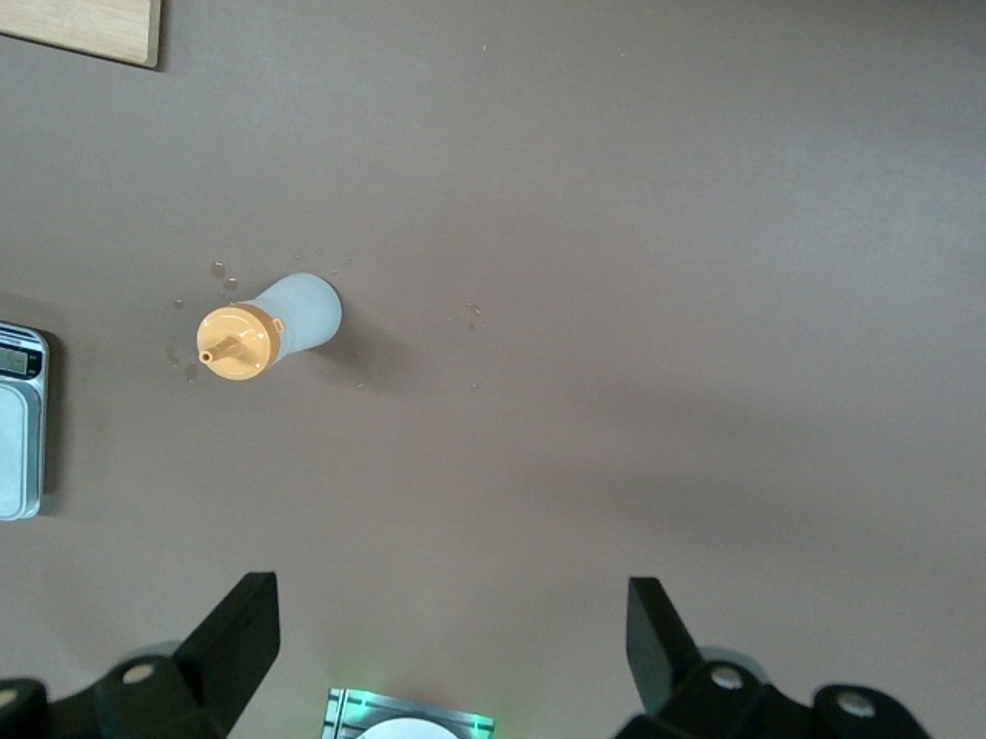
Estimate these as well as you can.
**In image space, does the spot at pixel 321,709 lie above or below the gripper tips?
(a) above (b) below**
b

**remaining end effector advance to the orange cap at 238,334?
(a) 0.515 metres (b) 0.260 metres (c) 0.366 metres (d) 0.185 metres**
b

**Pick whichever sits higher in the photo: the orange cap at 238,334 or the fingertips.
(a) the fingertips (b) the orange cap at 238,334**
b

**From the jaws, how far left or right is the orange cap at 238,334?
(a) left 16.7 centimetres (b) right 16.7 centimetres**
a

